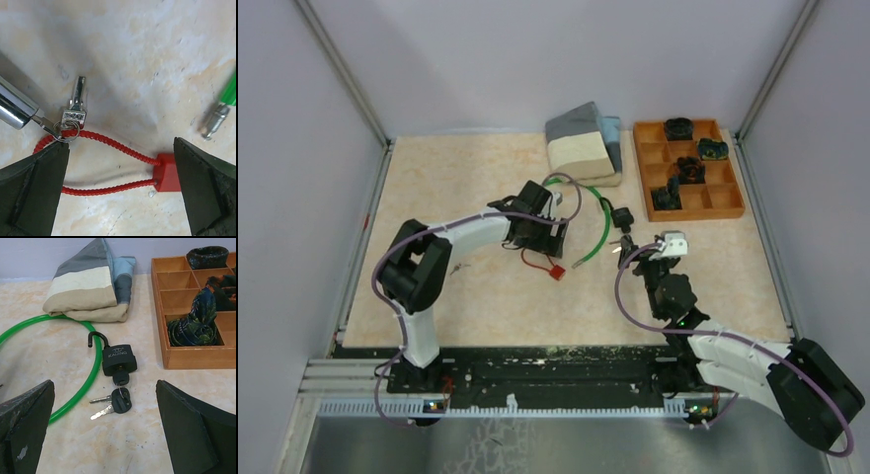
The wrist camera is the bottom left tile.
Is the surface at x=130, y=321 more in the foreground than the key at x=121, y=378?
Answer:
no
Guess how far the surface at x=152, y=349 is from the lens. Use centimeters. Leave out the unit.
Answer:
36.3
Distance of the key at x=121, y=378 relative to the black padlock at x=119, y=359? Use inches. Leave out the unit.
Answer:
1.2
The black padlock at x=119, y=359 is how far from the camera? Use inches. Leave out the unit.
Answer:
12.5
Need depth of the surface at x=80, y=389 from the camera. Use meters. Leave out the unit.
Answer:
0.309
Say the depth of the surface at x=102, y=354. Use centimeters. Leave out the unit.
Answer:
33.8
